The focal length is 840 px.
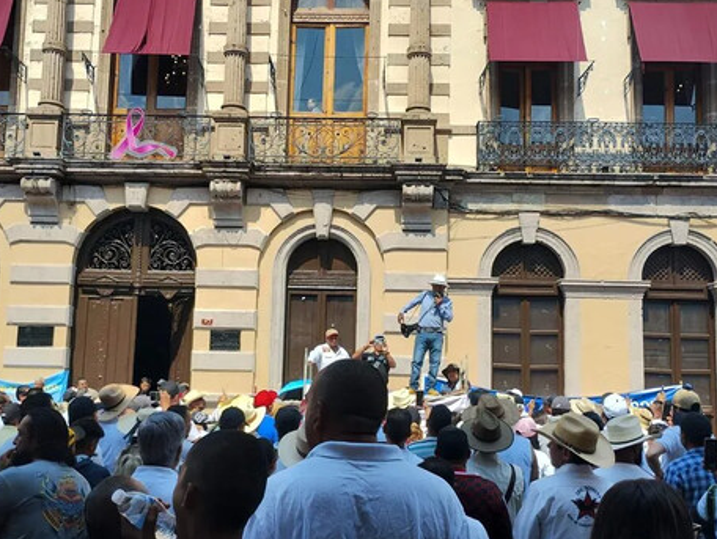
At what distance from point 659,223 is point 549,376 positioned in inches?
155

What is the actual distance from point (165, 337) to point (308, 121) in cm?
607

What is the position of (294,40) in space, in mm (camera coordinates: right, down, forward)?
(-1428, -5134, 18932)

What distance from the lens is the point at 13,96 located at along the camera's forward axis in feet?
61.3

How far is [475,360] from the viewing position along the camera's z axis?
17.5 m

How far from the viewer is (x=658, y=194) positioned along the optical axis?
17.8 metres

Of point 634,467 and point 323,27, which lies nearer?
point 634,467

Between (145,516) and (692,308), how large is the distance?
16.8m

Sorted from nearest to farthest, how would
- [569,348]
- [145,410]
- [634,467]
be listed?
[634,467], [145,410], [569,348]

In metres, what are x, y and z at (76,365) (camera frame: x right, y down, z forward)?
(-6.06, 2.06, 17.95)

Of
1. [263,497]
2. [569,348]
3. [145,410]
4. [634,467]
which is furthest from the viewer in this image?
[569,348]

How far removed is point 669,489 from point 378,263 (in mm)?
14986

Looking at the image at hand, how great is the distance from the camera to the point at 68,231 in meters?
17.9

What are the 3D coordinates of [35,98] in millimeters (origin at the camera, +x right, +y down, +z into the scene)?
(-7107, -3767, 18478)

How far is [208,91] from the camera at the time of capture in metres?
18.5

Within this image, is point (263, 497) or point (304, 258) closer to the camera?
point (263, 497)

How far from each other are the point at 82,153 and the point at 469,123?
27.5ft

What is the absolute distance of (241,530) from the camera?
2570 millimetres

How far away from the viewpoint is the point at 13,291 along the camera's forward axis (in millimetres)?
17742

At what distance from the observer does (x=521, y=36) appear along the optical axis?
18125 millimetres

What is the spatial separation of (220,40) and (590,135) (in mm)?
8303

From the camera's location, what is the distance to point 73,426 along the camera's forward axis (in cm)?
658

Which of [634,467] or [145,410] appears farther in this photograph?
[145,410]
